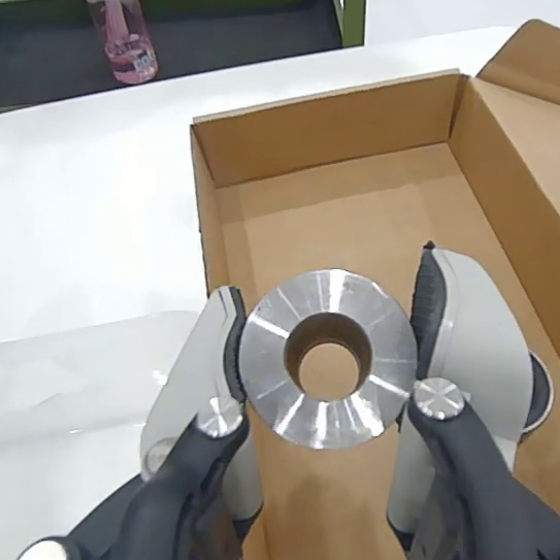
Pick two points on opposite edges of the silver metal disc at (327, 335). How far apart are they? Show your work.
Real size ≈ 4.0 cm
Edges: (327, 269), (327, 449)
Size in the image = 449 − 269 = 180 px
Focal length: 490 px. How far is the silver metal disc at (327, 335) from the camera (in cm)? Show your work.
Depth = focal length × real size ÷ size in the image = 490 × 4.0 ÷ 180 = 10.9 cm
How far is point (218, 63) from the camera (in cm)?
81.9
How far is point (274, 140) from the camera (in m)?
0.383
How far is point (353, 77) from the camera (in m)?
0.482
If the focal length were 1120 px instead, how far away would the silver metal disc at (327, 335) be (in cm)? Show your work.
Depth = focal length × real size ÷ size in the image = 1120 × 4.0 ÷ 180 = 24.9 cm
